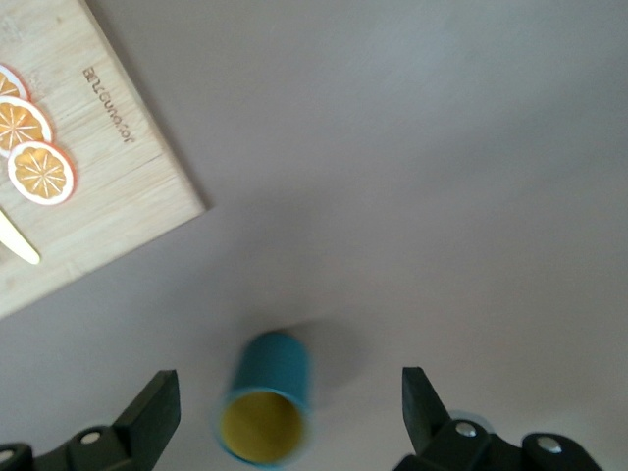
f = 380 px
- pixel (378, 18) camera range (mm): 322
- range the cup at (266, 408) to pixel (350, 134) (mm): 277
- pixel (335, 42) distance from pixel (222, 223) (mm): 194
